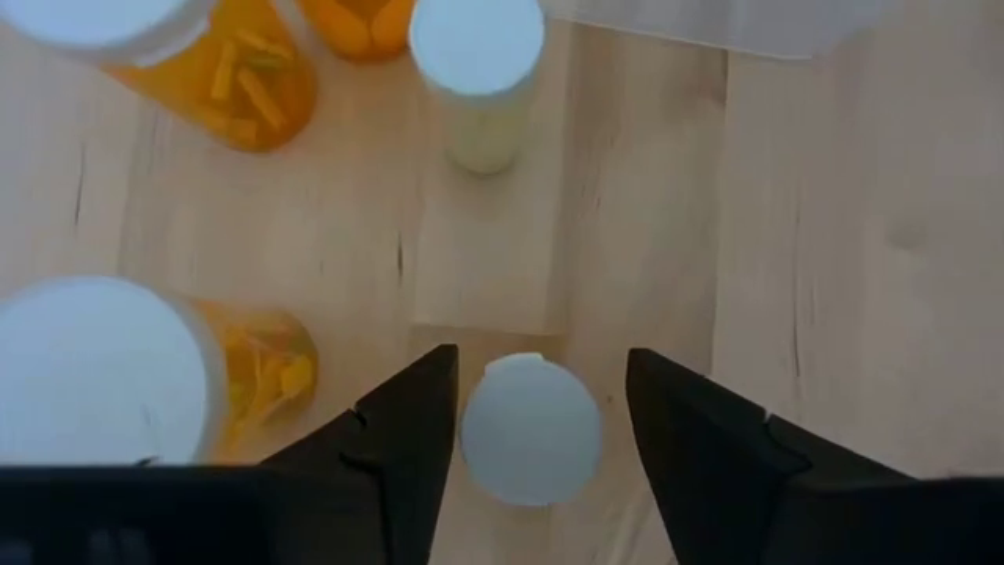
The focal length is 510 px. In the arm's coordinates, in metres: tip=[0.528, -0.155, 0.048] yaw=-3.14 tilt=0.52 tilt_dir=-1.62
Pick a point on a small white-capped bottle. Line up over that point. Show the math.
Small white-capped bottle: pixel (531, 430)
Going straight down, the gripper lands at: (552, 376)
Offset right in the picture ≈ -0.006 m
Offset up in the picture ≈ -0.010 m
Picture right, in the arm's axes = (cos(yaw), sin(yaw)) = (cos(-3.14), sin(-3.14)) = (-1.000, -0.002)
Picture up, in the arm's axes = (-sin(yaw), cos(yaw)) = (0.002, -1.000)
Move = offset right × picture right + offset up × picture up = -0.006 × (-1.000, -0.002) + (-0.010) × (0.002, -1.000) = (0.006, 0.010) m
Goal = tip + move = (0.528, -0.155) + (0.006, 0.010) = (0.534, -0.145) m
Distance to move = √(0.006² + 0.010²) = 0.012 m
Lined up before moving (within 0.02 m)? 0.012 < 0.02, so yes
